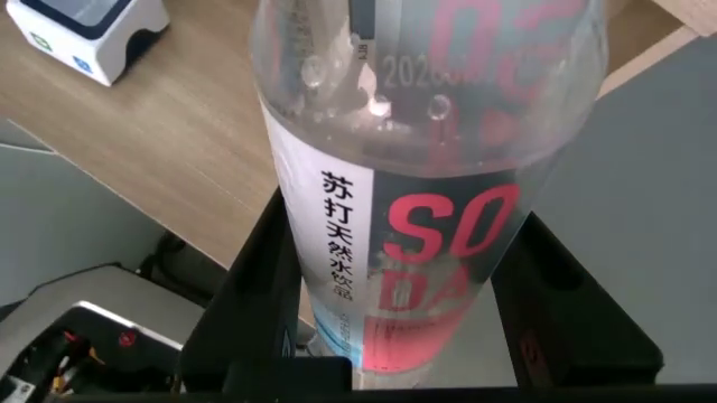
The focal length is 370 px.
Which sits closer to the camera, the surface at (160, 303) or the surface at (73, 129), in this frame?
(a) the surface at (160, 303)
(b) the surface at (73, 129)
b
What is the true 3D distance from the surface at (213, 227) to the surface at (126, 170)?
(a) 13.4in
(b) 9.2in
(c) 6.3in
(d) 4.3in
d
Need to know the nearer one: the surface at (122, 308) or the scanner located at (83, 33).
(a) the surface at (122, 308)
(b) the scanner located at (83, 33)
b
